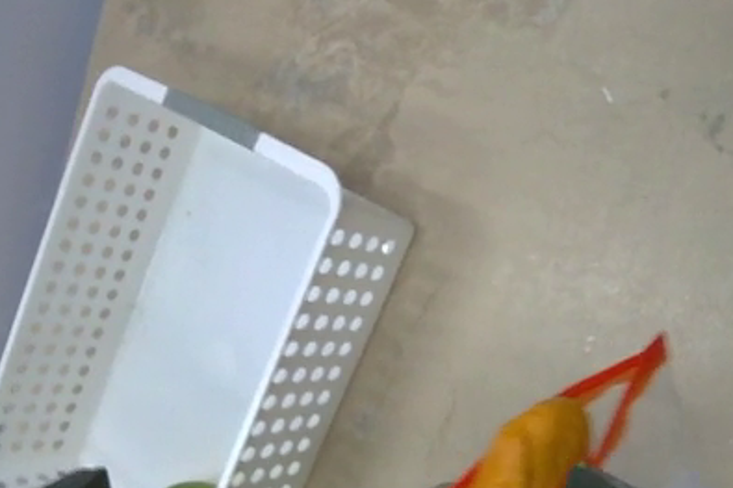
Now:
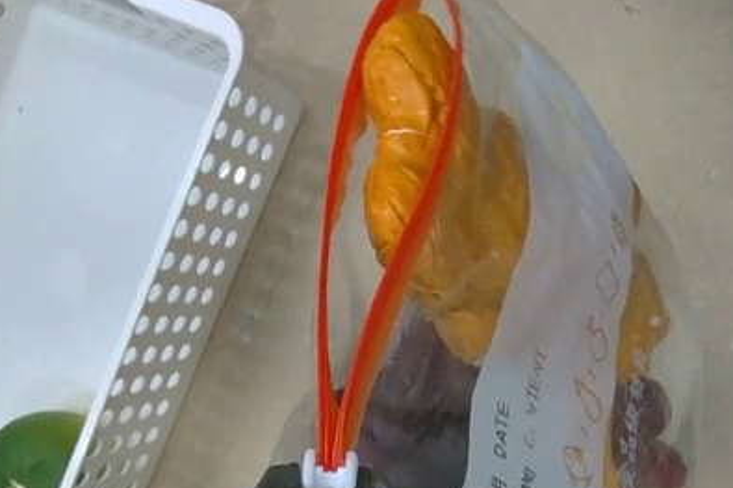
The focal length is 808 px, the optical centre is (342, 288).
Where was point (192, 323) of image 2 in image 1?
[309, 421]
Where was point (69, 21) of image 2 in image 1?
[229, 139]
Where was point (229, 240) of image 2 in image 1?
[343, 350]
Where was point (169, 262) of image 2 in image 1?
[281, 376]
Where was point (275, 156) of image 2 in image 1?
[387, 275]
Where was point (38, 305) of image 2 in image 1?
[196, 384]
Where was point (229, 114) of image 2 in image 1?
[332, 251]
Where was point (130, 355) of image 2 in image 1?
[248, 453]
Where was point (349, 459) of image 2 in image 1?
moved
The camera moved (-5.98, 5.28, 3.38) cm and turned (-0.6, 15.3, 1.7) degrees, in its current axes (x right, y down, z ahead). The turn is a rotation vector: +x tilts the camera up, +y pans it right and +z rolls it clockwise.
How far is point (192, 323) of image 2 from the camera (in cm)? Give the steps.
Match in image 1: (309, 421)
Lens distortion: small
Without the rotation = (309, 421) rotated by (0.6, -15.3, -1.7) degrees = (90, 423)
Shift in x = 90 - 192 = -102 px
Pixels from centre = 90 - 342 = -252 px
Depth = (focal length · move right - pixels from centre · move ahead) / shift = (808 · (-5.98) - (-252) · 3.38) / (-102) = (-4831.84 - (-851.76)) / (-102) = -3980.08 / (-102) = 39.0 cm
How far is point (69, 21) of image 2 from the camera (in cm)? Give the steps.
Match in image 1: (229, 139)
Lens distortion: small
Without the rotation = (229, 139) rotated by (0.6, -15.3, -1.7) degrees = (-11, 125)
Shift in y = 125 - 21 = 104 px
Pixels from centre = 125 - 288 = -163 px
Depth = (focal length · move down - pixels from centre · move ahead) / shift = (808 · 5.28 - (-163) · 3.38) / 104 = (4266.24 - (-550.94)) / 104 = 4817.18 / 104 = 46.3 cm
